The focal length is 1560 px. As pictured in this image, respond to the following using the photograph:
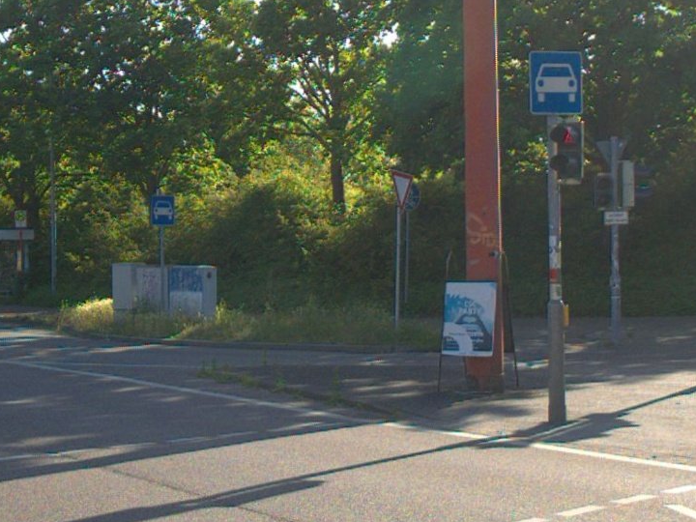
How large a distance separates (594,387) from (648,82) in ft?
56.9

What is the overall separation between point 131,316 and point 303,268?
767cm

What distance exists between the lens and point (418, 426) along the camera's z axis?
48.7ft

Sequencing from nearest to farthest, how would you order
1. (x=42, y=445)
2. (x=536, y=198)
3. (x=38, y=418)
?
(x=42, y=445), (x=38, y=418), (x=536, y=198)

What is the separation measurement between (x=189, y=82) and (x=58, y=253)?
7.73 m

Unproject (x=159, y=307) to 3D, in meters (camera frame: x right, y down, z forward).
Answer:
(-3.88, 0.92, 31.98)

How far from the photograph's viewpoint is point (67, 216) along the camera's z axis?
54832 millimetres

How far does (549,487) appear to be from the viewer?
10785 millimetres

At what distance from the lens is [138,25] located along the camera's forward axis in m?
45.5

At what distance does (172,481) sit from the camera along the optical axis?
10.8 metres

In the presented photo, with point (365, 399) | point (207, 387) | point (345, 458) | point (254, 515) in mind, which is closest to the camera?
point (254, 515)

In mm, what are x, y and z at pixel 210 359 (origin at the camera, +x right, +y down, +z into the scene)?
(-2122, 1437, 23927)

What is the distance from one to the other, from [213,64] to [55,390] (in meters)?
23.3

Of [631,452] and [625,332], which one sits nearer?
[631,452]

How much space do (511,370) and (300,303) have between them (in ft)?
36.7

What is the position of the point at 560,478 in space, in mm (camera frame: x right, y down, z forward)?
(1473, 1456, 11186)

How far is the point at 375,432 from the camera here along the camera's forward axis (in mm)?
14377

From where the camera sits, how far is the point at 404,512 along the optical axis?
31.2 ft

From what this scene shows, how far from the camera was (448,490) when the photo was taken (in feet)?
34.9

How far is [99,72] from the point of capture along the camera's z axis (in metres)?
47.7

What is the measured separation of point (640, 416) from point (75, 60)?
3484 cm

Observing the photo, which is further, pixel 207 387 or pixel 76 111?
pixel 76 111

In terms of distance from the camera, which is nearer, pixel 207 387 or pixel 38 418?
pixel 38 418
